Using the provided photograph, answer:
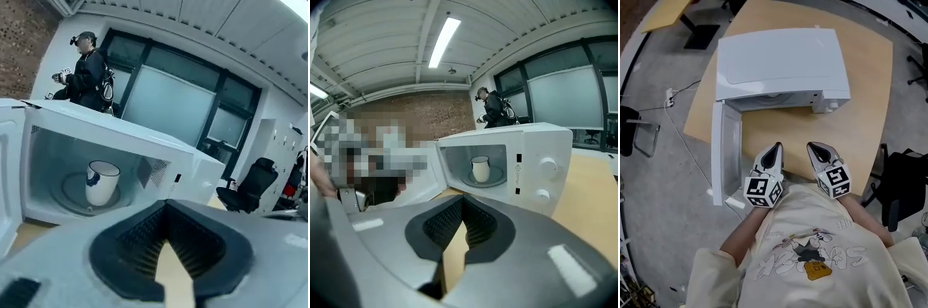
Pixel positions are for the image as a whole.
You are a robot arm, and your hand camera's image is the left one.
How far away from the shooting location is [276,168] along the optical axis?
199.1cm

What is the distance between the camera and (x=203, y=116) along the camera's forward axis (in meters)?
2.555

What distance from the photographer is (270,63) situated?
1.743 meters

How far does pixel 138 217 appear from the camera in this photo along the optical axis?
84 mm

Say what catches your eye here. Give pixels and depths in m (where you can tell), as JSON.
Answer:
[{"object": "person", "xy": [87, 74]}, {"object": "white cup", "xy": [101, 181], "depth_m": 0.290}]

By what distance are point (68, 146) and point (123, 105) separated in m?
2.268

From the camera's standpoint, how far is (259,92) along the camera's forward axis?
2336 mm

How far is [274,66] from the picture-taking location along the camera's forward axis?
1755 millimetres

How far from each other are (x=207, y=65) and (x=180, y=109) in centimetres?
111.6

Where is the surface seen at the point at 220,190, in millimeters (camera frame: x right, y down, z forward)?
(964, 549, 1844)

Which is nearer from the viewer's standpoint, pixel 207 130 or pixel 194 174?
pixel 194 174

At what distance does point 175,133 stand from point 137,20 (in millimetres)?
2351

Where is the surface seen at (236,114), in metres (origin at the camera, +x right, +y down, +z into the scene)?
(1.758, -0.824, 2.525)

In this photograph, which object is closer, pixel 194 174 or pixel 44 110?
pixel 44 110

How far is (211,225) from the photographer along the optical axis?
71 mm

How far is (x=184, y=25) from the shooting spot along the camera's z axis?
70.21 inches

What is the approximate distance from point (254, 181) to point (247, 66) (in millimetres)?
2121

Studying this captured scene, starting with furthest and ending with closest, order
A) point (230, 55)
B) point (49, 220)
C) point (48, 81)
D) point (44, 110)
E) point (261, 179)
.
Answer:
point (48, 81), point (230, 55), point (261, 179), point (49, 220), point (44, 110)
